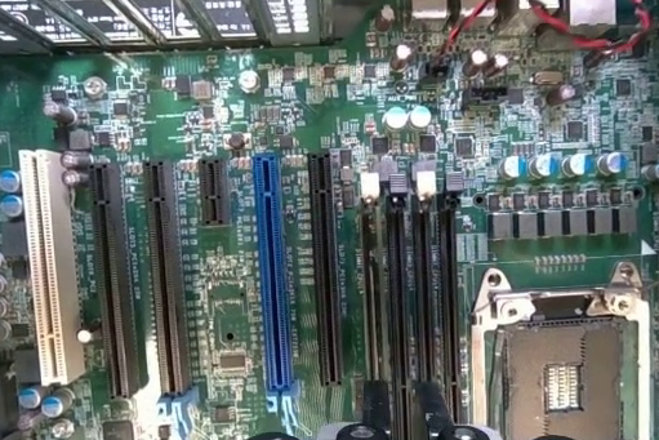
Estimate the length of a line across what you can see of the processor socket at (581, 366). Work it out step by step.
Physical size ≈ 7.9 cm
Edges: (470, 371), (652, 363)
Size in the image = √((652 − 470)² + (371 − 363)²) = 182 px
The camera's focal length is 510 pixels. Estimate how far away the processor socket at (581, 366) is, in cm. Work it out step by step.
Distance = focal length × physical size / size in the image = 510 × 7.9 / 182 = 22.1 cm
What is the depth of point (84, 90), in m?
0.194
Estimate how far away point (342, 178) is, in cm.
20.1
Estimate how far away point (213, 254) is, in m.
0.201
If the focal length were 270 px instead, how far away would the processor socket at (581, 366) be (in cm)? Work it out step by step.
Distance = focal length × physical size / size in the image = 270 × 7.9 / 182 = 11.7 cm
